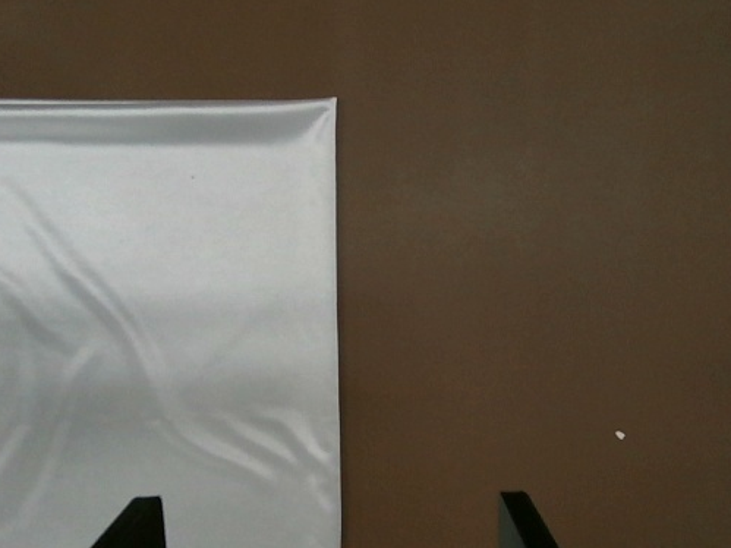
### Say how far pixel (x=323, y=371) is from pixel (x=5, y=416). In meters, please. Format: JSON
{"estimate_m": 0.345}

### depth of pixel (x=68, y=402)
In meters, please. Format: JSON
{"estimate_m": 0.599}

### Please tell me the depth of the crumb as seen from the camera. In meters, please. Format: JSON
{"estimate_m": 0.594}

